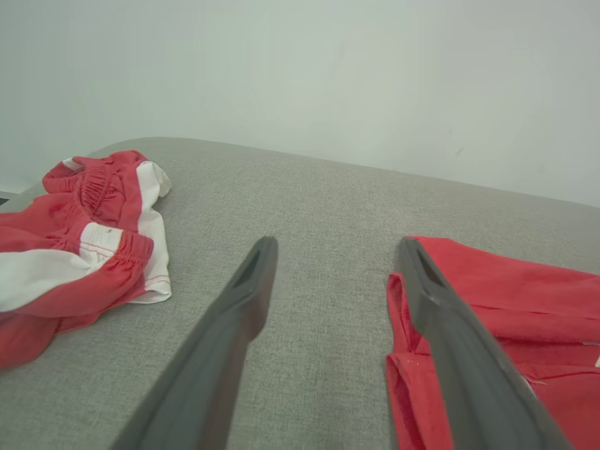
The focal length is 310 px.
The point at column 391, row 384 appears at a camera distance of 17.0 cm.
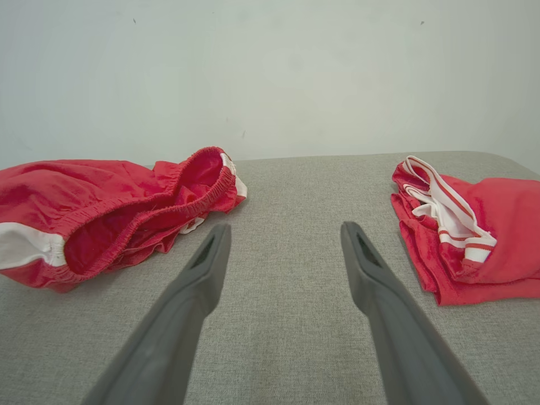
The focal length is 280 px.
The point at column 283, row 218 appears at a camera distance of 29.8 cm.
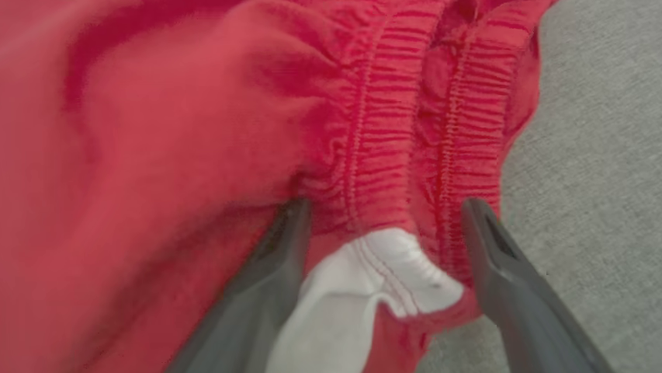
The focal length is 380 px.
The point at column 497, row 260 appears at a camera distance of 7.8 cm.
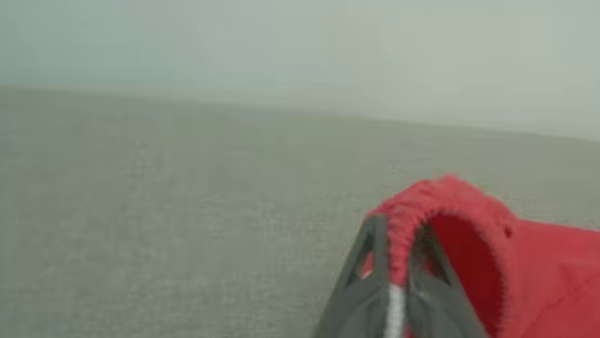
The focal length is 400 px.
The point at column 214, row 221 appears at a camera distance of 22.6 cm.
